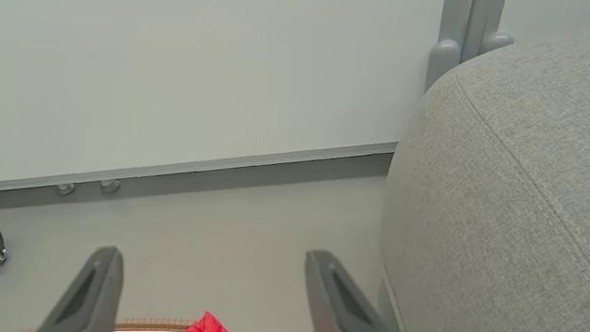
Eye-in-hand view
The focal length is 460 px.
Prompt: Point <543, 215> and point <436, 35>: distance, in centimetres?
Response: 45.7 centimetres

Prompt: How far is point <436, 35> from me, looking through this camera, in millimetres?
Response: 701 millimetres

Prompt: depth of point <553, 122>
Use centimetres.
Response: 33.8 centimetres

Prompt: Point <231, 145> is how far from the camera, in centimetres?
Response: 76.9 centimetres

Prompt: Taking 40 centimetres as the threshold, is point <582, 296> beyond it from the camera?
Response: No

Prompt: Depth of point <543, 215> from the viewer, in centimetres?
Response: 29.4 centimetres

